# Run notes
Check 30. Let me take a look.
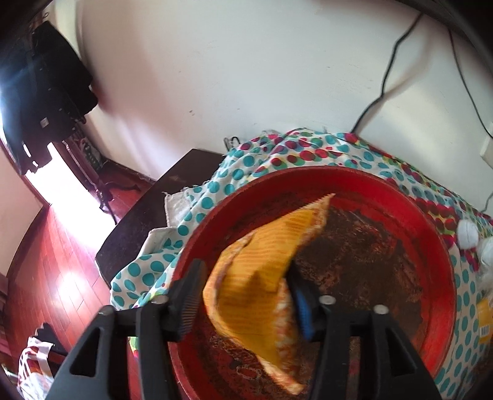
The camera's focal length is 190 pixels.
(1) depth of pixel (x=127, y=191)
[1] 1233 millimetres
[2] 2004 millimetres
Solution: 1
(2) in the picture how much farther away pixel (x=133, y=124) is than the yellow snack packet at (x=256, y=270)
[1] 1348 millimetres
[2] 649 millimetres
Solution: 2
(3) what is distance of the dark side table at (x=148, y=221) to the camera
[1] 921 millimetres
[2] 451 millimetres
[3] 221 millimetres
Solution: 2
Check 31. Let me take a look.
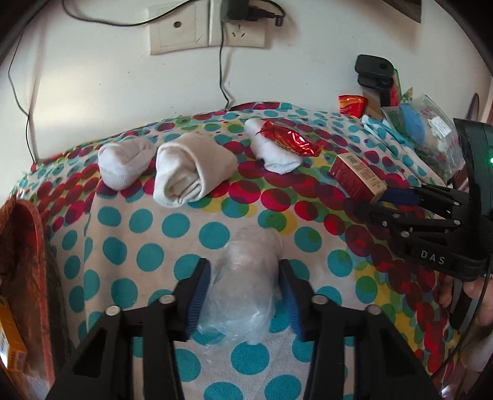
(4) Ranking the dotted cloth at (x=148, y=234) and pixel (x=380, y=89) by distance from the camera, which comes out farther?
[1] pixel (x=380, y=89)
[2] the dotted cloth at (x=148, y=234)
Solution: 1
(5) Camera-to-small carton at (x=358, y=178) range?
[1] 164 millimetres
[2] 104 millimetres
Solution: 1
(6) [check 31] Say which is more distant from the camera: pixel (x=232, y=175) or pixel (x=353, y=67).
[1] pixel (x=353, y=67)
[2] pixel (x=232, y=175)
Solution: 1
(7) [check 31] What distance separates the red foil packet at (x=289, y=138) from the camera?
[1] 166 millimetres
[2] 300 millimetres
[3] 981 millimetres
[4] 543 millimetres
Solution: 1
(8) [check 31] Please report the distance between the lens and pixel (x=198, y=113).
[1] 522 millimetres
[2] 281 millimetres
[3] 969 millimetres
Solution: 2
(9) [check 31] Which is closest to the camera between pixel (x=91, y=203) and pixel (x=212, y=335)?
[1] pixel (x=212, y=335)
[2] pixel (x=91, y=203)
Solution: 1
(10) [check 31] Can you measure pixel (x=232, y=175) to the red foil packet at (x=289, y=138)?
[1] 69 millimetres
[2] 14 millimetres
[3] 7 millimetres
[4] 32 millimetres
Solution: 1
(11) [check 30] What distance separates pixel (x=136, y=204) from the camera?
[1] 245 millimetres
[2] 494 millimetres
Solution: 2
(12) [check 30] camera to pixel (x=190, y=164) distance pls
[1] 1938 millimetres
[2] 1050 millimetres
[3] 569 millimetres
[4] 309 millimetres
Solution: 3
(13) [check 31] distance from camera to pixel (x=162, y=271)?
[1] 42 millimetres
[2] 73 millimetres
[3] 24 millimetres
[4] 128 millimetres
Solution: 4
